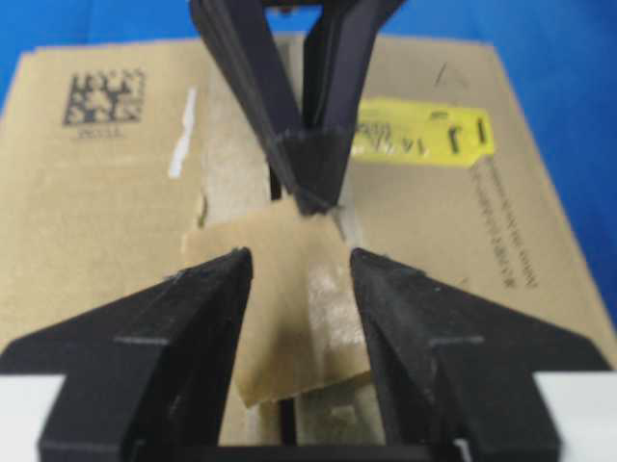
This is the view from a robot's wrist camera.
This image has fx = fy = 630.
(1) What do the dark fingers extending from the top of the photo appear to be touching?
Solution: They appear to be touching the upper edge of a flat tan piece of material lying over the dark gap.
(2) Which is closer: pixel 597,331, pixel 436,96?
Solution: pixel 597,331
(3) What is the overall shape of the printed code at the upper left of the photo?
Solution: The printed code is roughly square.
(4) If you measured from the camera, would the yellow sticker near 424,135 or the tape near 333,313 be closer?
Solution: tape
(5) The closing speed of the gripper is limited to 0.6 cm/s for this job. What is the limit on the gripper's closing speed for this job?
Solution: The gripper's closing speed is limited to 0.6 cm/s.
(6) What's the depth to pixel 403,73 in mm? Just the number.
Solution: 261
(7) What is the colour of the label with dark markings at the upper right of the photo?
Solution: The label is yellow.
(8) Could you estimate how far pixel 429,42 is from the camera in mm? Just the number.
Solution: 276
